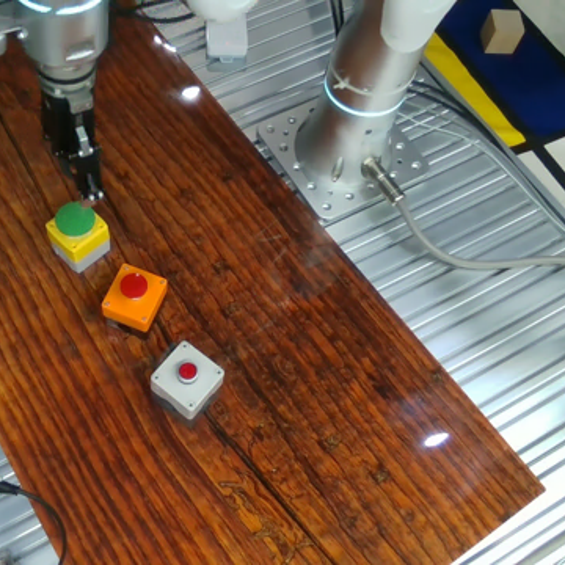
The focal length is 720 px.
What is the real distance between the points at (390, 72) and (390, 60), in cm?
2.4
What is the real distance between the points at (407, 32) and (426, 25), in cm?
2.8
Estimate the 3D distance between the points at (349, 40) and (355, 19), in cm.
3.0
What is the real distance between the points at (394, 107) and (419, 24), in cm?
17.1
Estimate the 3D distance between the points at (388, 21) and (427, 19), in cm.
5.3
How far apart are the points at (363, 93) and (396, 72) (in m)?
0.06
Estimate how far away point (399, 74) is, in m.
1.01
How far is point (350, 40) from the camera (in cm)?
99.8
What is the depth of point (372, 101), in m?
1.05
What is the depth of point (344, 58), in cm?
102.3
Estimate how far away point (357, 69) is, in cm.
101.5
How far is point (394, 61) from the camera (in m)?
0.98
